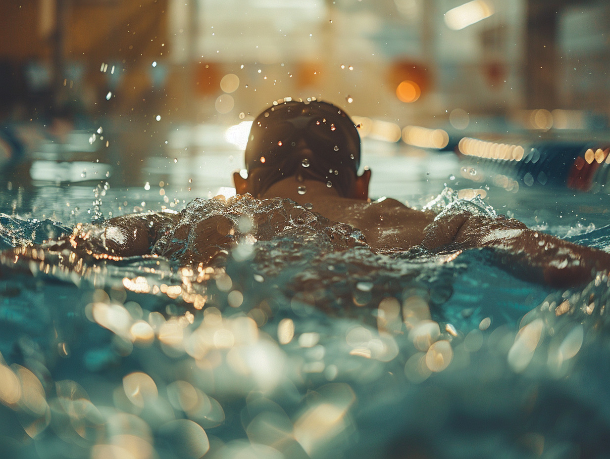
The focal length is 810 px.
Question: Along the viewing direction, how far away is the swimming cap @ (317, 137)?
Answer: 1167 mm

